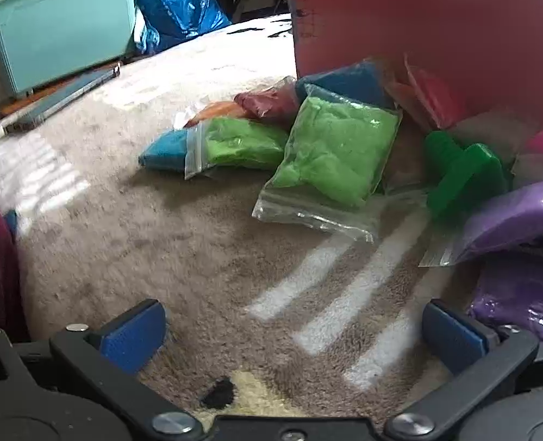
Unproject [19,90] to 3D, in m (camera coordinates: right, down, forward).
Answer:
(-0.726, -0.363, 0.948)

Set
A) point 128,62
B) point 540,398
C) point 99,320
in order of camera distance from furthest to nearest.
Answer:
1. point 128,62
2. point 99,320
3. point 540,398

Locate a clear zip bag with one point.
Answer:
[336,148]

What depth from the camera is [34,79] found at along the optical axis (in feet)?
3.17

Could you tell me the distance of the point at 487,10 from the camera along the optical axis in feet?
0.63

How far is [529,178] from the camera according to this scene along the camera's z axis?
15.6cm

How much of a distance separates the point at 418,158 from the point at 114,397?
0.19 meters

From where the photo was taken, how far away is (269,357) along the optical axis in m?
0.14

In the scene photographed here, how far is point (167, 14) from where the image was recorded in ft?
3.70

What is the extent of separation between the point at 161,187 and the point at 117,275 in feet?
0.23

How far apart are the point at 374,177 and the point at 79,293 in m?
0.15

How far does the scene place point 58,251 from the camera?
0.677 feet

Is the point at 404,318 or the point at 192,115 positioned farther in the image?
the point at 192,115

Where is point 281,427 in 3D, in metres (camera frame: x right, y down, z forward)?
(0.001, 0.032, 0.057)

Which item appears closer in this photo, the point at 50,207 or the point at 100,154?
the point at 50,207

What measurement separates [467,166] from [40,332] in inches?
8.29

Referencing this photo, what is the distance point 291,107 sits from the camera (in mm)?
242

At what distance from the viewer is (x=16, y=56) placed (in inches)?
35.29
